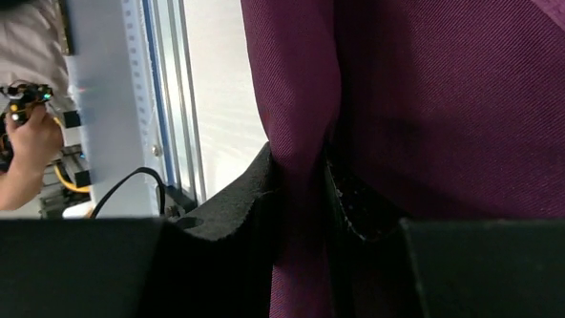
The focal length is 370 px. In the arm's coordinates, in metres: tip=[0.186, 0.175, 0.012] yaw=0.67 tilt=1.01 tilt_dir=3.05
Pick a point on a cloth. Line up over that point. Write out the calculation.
Cloth: pixel (427, 16)
Where the gripper would land: (316, 150)
Gap right in the image ≈ 0.048 m
Gap up in the image ≈ 0.054 m
Image right, in the arm's axes = (cos(yaw), sin(yaw)) = (cos(0.67), sin(0.67)) = (0.784, 0.621)
Image up, in the arm's axes = (-sin(yaw), cos(yaw)) = (-0.621, 0.784)
Move = gap right * image right + gap up * image up = 0.048 * (0.784, 0.621) + 0.054 * (-0.621, 0.784) = (0.004, 0.072) m
Target = tip + move = (0.186, 0.175) + (0.004, 0.072) = (0.190, 0.247) m
Distance to move = sqrt(0.004^2 + 0.072^2) = 0.072 m
Lined up before moving (within 0.02 m)? 0.072 >= 0.02, so no
